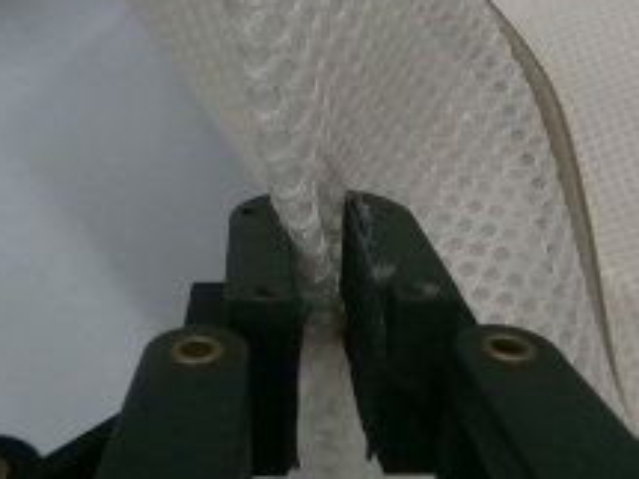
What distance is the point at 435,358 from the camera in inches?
3.03

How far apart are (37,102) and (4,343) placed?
11.3cm

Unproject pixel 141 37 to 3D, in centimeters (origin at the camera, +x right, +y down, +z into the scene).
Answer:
(-8.1, -9.2, 28.7)

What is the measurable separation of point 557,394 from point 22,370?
20.3 centimetres

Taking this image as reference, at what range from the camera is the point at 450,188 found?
132mm

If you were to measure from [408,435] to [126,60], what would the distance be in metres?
0.247

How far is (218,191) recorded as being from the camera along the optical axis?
0.240 m

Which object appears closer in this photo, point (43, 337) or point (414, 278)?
point (414, 278)

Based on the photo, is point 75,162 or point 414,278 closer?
point 414,278

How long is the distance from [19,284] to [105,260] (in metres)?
0.036

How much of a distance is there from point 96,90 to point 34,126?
31 millimetres

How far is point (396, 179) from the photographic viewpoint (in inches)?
4.96

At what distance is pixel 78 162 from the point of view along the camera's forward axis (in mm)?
260

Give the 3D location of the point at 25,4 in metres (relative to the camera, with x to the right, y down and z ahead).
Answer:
(-0.149, -0.119, 0.316)

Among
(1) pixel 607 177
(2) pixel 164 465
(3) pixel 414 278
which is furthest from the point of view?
(1) pixel 607 177

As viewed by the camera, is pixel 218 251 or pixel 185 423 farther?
pixel 218 251

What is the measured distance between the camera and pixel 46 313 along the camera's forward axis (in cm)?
22.9

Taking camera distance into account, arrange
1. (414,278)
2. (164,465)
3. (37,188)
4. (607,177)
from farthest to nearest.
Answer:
1. (37,188)
2. (607,177)
3. (414,278)
4. (164,465)

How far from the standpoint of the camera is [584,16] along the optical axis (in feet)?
0.811

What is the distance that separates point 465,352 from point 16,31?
310mm

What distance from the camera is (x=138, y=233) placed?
9.36 inches

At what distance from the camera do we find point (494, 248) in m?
0.131

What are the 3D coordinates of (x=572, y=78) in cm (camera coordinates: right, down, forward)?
(9.0, -5.8, 23.6)
